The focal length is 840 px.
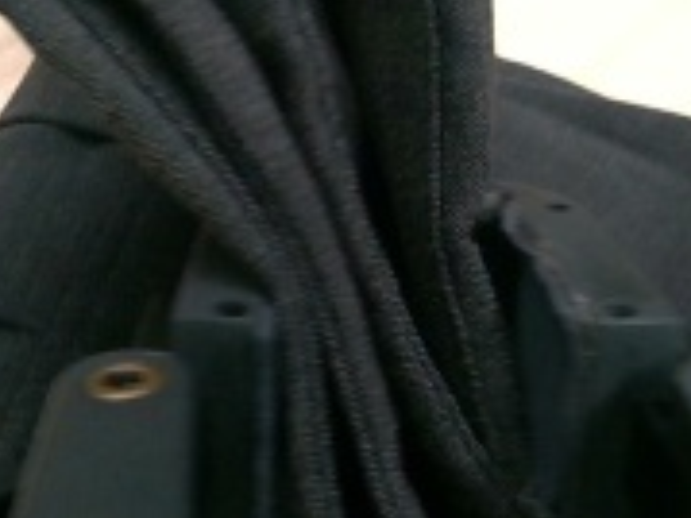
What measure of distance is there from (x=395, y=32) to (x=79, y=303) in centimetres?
9.4

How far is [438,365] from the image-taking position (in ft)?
0.300

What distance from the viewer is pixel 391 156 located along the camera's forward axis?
92 mm

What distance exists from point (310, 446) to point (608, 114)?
18.5 centimetres

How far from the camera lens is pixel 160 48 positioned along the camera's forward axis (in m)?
0.079

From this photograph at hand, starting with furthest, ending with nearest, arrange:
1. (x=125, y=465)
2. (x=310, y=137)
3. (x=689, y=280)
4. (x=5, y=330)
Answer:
(x=689, y=280) > (x=5, y=330) > (x=310, y=137) > (x=125, y=465)

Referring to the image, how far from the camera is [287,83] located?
0.280 feet

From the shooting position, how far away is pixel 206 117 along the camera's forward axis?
81mm

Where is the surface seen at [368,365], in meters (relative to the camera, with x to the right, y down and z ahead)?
(0.002, 0.011, 0.087)

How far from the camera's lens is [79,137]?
0.182 metres

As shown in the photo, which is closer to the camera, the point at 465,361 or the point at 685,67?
the point at 465,361

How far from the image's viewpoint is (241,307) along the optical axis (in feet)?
0.266

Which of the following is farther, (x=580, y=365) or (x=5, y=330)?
(x=5, y=330)

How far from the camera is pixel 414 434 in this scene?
0.091 metres

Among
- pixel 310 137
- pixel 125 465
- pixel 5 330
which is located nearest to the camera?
pixel 125 465

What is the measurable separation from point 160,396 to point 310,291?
0.81 inches

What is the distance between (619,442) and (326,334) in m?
0.030

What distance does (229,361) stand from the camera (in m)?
0.079

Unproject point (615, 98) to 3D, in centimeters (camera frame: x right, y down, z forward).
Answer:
(8.1, -4.8, 25.2)

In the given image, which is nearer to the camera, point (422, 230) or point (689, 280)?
point (422, 230)

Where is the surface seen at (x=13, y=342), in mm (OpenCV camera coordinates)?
(-59, 15, 148)
